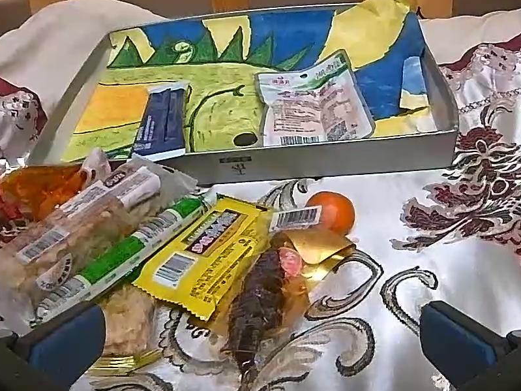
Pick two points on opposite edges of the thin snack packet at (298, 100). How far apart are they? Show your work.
True size: about 8.1 cm
Opposite edges: (265, 104), (360, 93)
Size in the image = sqrt((360 - 265)^2 + (104 - 93)^2) = 96 px
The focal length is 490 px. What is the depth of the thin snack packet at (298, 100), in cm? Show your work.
Depth = focal length * true size / size in the image = 490 * 8.1 / 96 = 41.3 cm
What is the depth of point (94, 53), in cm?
51.8
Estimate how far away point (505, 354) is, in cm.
8.5
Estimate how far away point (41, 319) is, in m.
0.224
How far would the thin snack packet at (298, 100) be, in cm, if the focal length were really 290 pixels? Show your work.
Depth = focal length * true size / size in the image = 290 * 8.1 / 96 = 24.5 cm
